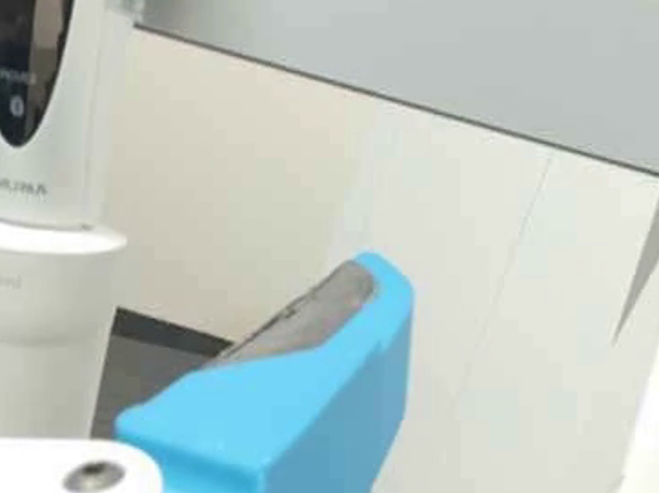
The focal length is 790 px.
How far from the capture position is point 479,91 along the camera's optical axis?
0.604ft

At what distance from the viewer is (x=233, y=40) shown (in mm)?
189

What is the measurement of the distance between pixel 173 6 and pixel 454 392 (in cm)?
24.3

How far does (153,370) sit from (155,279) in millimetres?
415

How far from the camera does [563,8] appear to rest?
17.8 cm

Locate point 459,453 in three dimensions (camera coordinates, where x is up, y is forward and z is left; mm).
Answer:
(-93, 366, -59)

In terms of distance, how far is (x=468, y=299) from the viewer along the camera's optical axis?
37.1 cm

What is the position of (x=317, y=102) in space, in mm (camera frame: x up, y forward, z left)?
(181, 985, 15)

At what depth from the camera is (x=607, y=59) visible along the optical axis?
0.179 m

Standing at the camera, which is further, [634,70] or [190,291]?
[190,291]

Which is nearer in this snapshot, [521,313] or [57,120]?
[57,120]

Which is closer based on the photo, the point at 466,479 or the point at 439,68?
the point at 439,68

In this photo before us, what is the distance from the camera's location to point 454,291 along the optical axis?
382 mm

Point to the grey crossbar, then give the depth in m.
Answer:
(434, 6), 0.182 m

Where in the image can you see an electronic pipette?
(110,24)

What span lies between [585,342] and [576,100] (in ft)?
0.486

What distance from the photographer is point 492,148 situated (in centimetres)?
36.6

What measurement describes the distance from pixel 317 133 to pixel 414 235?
602 mm

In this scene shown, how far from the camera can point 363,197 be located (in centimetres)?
47.2
